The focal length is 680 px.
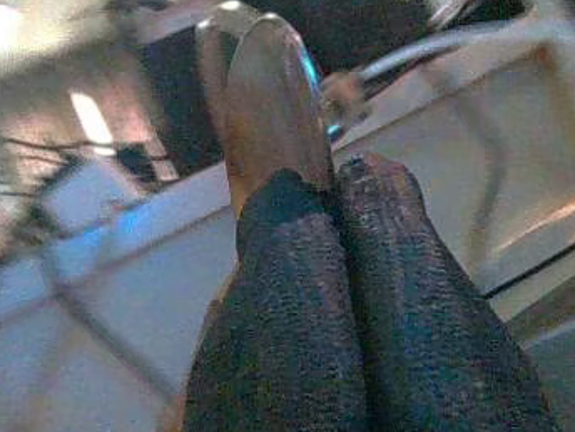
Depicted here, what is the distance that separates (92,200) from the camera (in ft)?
1.706

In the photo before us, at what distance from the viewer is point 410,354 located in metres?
0.064

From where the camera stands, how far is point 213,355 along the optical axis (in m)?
0.068

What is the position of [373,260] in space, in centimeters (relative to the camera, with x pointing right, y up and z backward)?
(0.9, -0.5, -7.4)

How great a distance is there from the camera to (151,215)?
21.60 inches

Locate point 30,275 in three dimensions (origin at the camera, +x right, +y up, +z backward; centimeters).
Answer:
(-19.8, -4.6, -51.7)

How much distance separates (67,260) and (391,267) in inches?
19.19

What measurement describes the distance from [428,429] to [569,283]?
1.945 feet

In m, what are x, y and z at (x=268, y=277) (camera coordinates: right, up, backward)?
(-0.002, -0.006, -0.071)

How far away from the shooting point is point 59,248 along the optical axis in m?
0.516

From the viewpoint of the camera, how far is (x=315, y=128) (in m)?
0.100

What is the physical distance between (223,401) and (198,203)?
19.80 inches

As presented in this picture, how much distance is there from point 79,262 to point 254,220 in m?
0.475

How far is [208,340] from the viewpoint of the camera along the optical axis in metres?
0.071

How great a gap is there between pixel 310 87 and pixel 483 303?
0.047 metres

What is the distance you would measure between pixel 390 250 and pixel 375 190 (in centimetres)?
1.3

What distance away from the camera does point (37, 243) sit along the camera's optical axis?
51.9 centimetres

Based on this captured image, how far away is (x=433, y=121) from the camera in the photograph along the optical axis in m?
0.647
